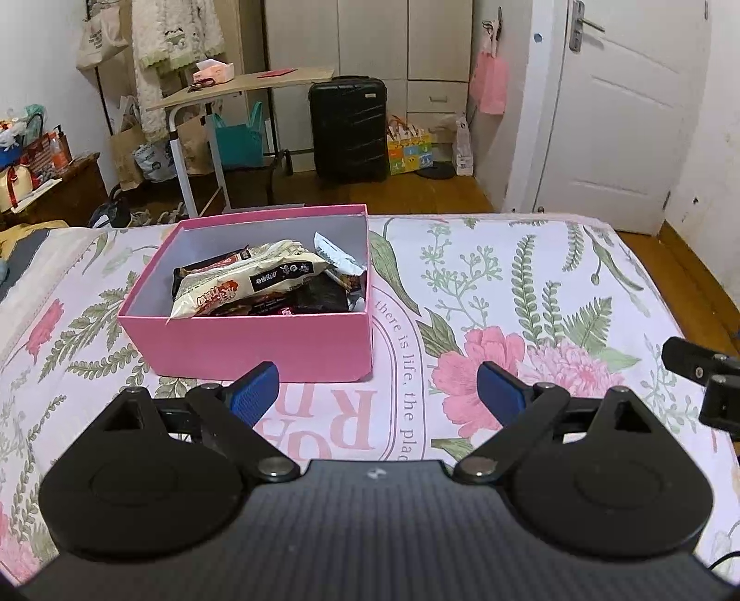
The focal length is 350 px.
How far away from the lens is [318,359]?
0.351 meters

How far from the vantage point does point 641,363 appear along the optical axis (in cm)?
35.8

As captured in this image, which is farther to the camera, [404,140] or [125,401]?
[404,140]

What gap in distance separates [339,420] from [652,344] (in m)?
0.446

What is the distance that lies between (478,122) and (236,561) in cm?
190.9

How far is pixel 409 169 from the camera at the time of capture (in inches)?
72.00

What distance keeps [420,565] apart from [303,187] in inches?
71.14

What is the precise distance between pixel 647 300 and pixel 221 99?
2.049m

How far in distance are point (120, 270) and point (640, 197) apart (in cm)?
204.2

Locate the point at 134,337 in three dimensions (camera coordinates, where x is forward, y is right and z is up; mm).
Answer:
(331, -278, -58)

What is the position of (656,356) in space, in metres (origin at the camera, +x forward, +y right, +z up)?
(0.362, 0.401, -0.098)

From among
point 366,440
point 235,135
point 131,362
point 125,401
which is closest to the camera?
point 125,401

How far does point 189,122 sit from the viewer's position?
1295 mm

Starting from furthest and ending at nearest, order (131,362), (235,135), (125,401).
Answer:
(235,135), (131,362), (125,401)

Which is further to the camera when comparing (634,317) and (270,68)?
(270,68)

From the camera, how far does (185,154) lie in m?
1.405

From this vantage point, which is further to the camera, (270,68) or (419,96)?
(419,96)

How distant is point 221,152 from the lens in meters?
1.390

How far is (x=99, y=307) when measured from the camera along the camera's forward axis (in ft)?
1.543

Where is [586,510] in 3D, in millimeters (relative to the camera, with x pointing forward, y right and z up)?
(42, 37, -38)

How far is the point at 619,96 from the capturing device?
1015mm

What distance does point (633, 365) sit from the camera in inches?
14.07

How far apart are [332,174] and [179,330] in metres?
1.504
